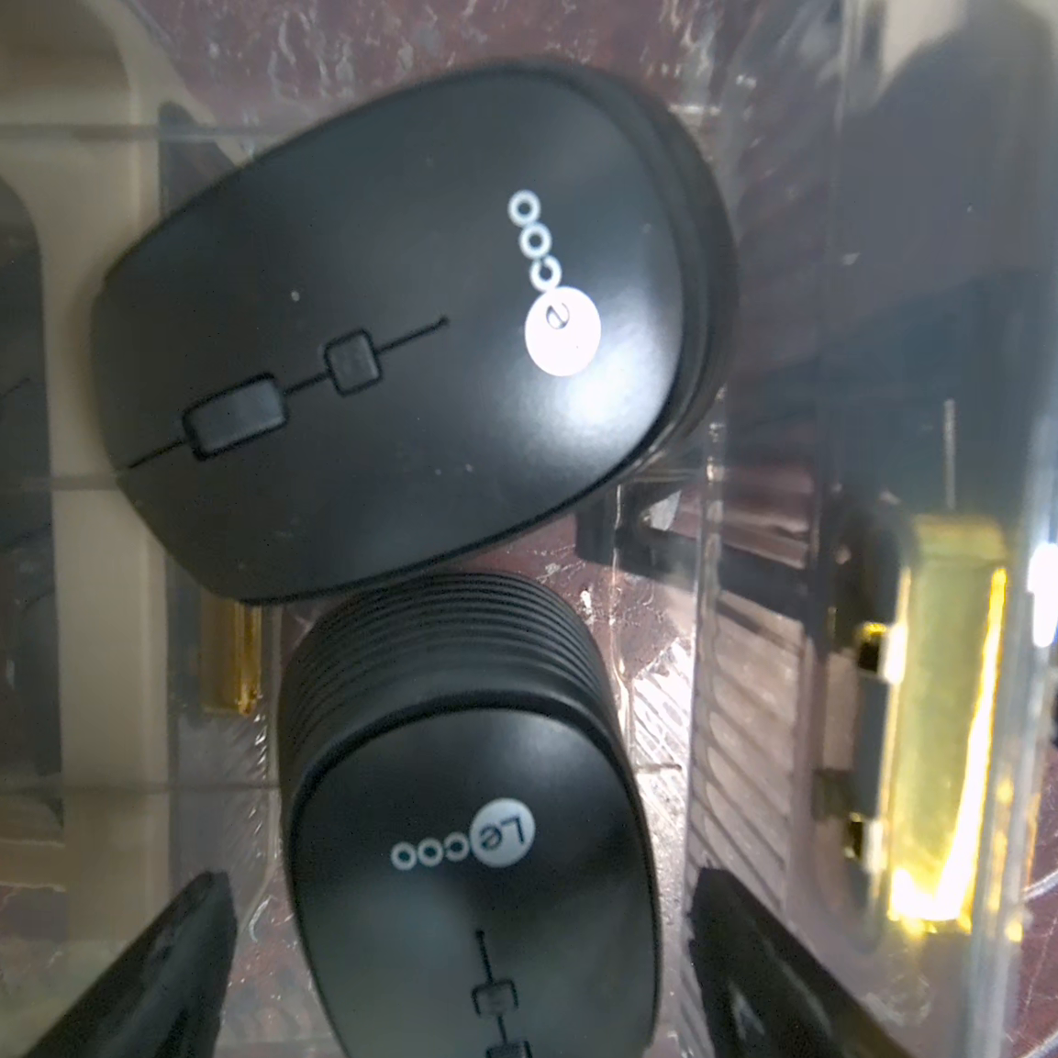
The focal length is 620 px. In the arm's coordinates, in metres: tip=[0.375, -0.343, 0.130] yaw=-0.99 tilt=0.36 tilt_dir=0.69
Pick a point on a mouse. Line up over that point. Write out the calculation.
Mouse: pixel (465, 839)
Going straight down, the gripper lands at: (460, 896)
Error right in the picture ~ 0.001 m
Error up in the picture ~ 0.009 m
Picture right, in the arm's axes = (cos(yaw), sin(yaw)) = (cos(-0.99), sin(-0.99)) = (0.549, -0.836)
Picture up, in the arm's axes = (-sin(yaw), cos(yaw)) = (0.836, 0.549)
Move = error right * picture right + error up * picture up = 0.001 * (0.549, -0.836) + 0.009 * (0.836, 0.549) = (0.008, 0.004) m
Goal = tip + move = (0.375, -0.343) + (0.008, 0.004) = (0.383, -0.339) m
Distance to move = sqrt(0.008**2 + 0.004**2) = 0.009 m
Lined up before moving (within 0.02 m)? 0.009 < 0.02, so yes
